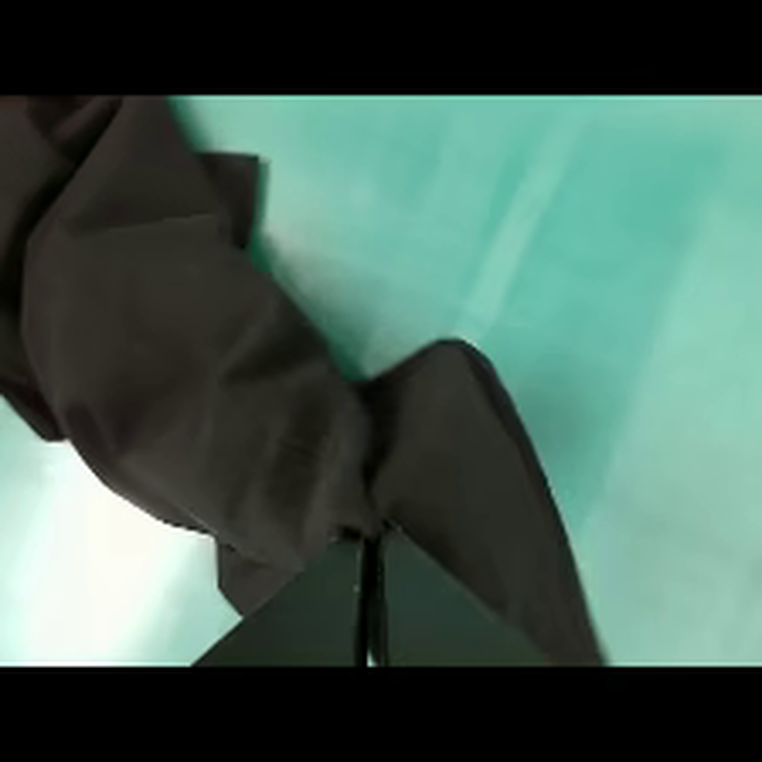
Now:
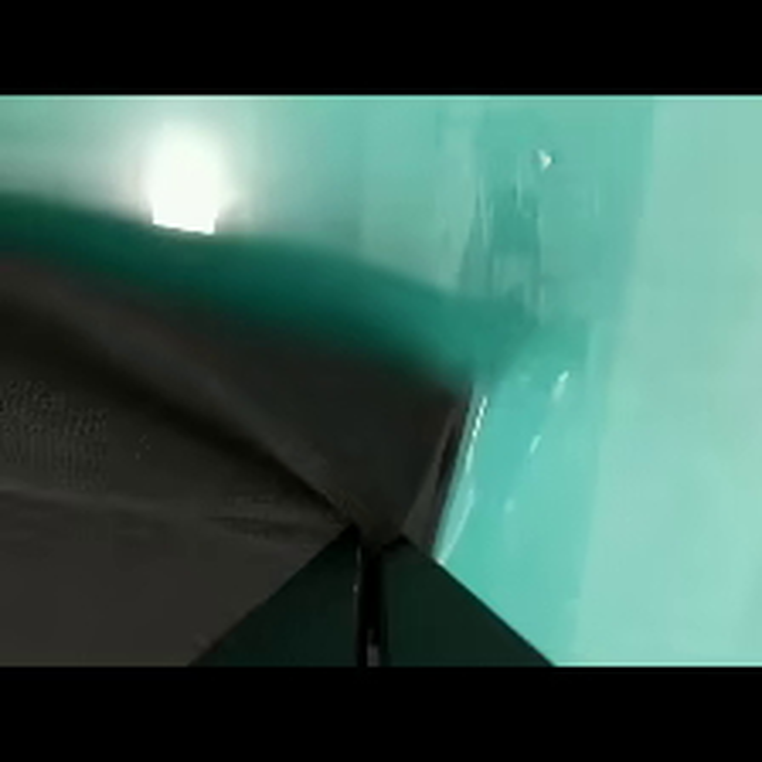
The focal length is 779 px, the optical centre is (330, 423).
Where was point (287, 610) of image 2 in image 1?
on the gripper
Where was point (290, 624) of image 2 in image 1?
on the gripper
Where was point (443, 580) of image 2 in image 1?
on the gripper
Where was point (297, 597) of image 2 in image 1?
on the gripper
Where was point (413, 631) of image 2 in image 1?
on the gripper
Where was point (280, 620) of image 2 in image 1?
on the gripper
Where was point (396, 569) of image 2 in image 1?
on the gripper
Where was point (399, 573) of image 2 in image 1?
on the gripper
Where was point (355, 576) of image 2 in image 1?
on the gripper
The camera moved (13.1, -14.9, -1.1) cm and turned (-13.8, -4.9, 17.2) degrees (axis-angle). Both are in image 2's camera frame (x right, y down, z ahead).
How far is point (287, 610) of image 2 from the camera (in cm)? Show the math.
Same point in image 1: it moves with the camera, so can't triangulate
Depth by eye: about 12.0 cm
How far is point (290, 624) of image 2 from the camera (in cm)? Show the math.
Same point in image 1: it moves with the camera, so can't triangulate
Depth by eye: about 11.5 cm
